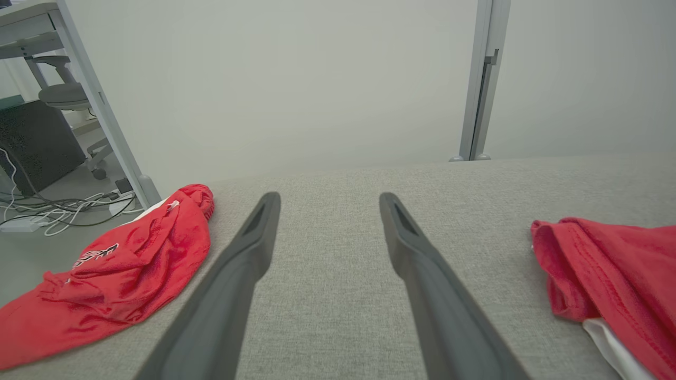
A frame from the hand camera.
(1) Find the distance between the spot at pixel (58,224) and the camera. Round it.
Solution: I'd say 47in.
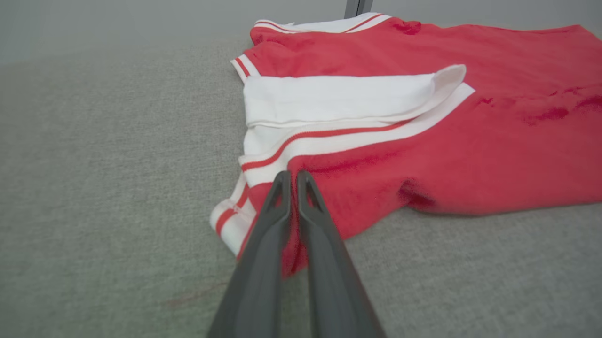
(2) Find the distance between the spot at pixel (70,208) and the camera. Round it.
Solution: I'd say 4in.
